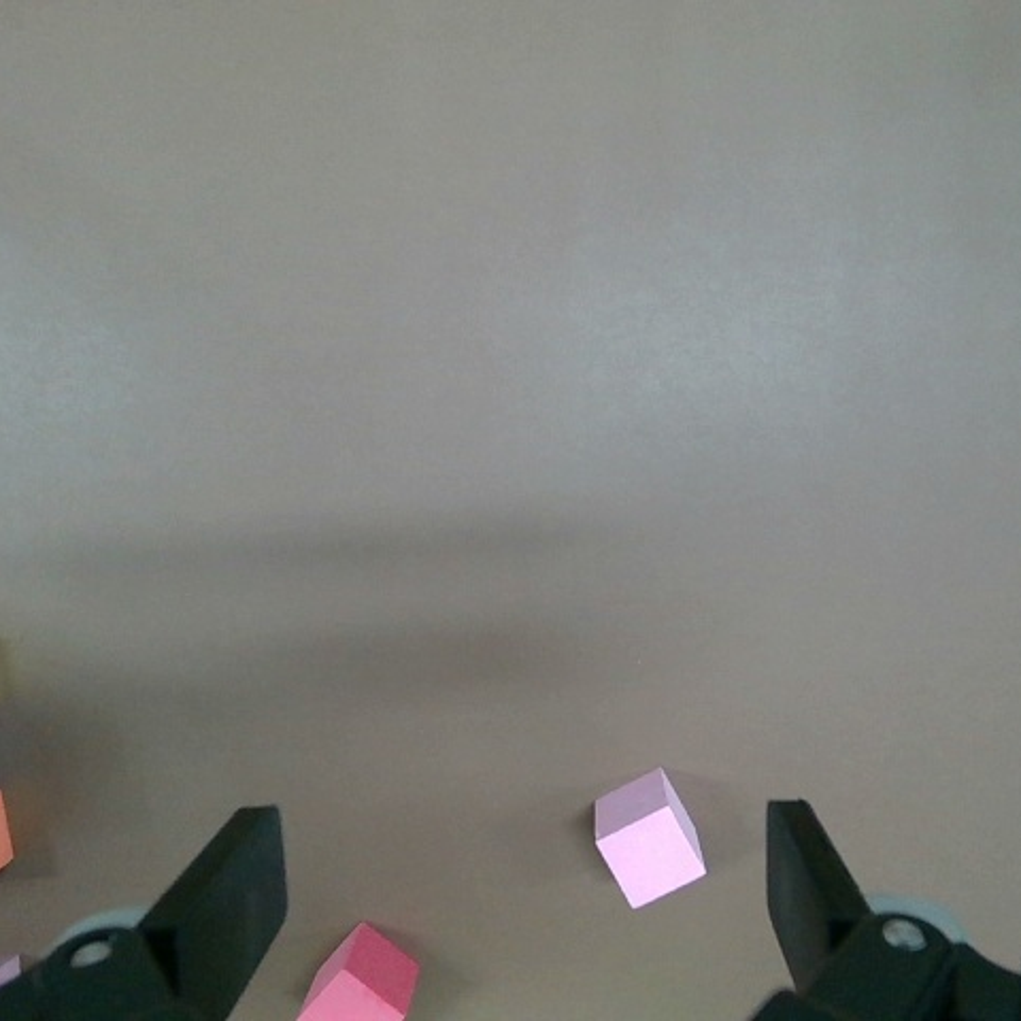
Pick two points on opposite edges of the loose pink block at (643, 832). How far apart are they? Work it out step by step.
Physical size ≈ 7.9 cm
Edge pixels: (621, 788), (671, 889)
Size in pixels = √((671 − 621)² + (889 − 788)²) = 113 px
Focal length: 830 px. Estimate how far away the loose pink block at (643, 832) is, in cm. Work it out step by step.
Distance = focal length × physical size / size in pixels = 830 × 7.9 / 113 = 58.0 cm
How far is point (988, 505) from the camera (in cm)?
61.5
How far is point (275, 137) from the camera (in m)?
0.586
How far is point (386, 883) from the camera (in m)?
0.653
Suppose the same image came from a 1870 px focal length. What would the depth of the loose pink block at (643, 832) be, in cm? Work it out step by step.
Distance = focal length × physical size / size in pixels = 1870 × 7.9 / 113 = 130.7 cm
